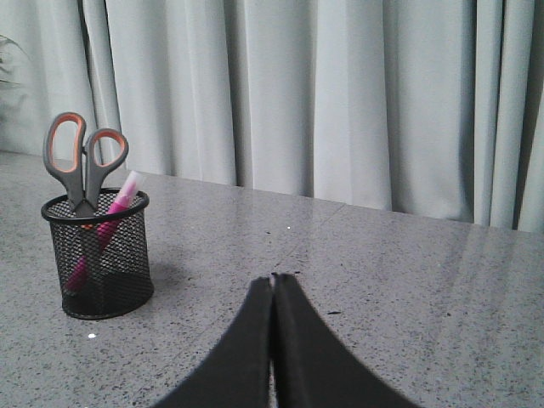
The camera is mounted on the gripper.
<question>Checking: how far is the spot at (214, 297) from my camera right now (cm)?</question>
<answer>Around 40.2 cm.</answer>
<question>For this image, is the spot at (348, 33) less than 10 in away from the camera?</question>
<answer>Nope.</answer>
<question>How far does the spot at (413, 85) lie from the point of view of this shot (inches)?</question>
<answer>Around 24.5 in.</answer>
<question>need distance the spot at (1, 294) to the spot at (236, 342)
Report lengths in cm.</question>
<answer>Around 42.2 cm.</answer>
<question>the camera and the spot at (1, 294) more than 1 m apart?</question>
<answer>Nope.</answer>
